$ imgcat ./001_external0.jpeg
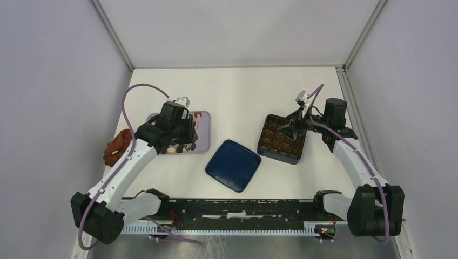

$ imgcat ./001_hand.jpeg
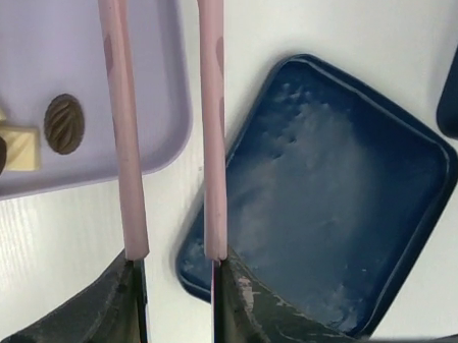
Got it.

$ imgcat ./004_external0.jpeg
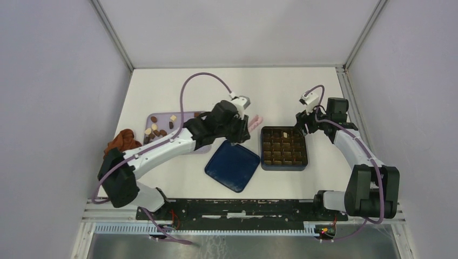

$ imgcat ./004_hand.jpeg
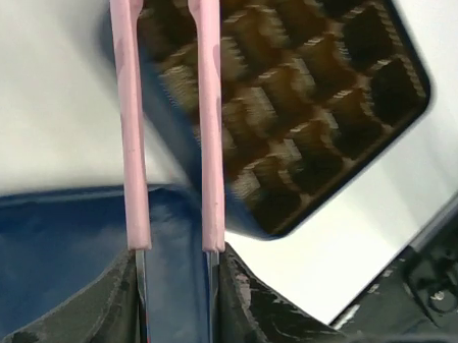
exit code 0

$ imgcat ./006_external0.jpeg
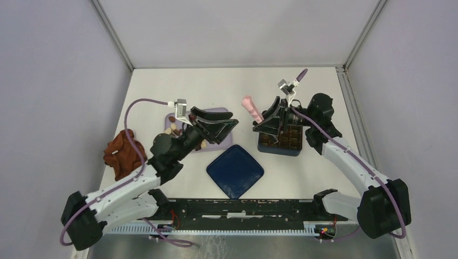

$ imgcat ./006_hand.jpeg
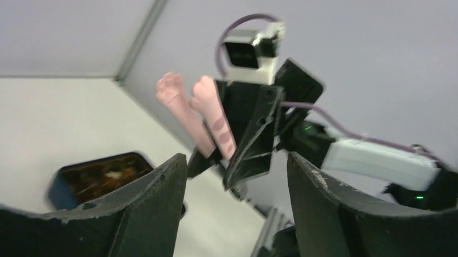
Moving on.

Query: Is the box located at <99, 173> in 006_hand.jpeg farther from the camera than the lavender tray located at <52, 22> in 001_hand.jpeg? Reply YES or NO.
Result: YES
